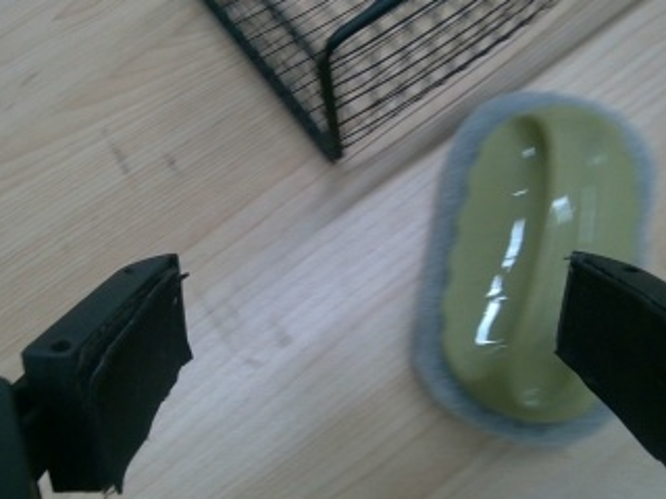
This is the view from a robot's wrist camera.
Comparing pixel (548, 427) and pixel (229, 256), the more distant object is pixel (229, 256).
